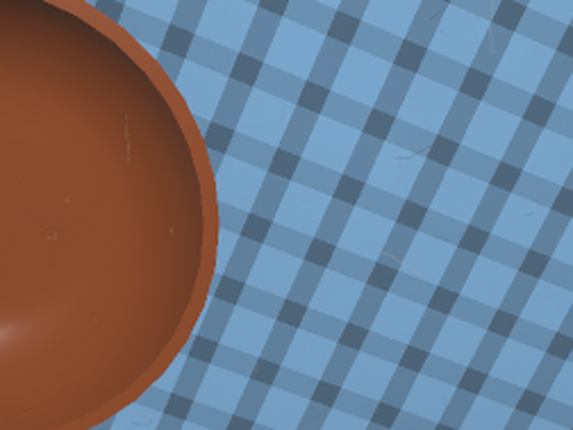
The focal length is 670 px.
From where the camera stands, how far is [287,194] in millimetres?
152

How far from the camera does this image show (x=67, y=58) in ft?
0.42

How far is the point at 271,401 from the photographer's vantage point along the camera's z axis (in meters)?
0.17

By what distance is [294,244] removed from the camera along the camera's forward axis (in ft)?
0.51

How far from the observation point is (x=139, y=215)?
141mm

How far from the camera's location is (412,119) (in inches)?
5.99

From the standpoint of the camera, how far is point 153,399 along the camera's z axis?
0.16 m

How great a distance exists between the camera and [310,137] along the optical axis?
15.0cm
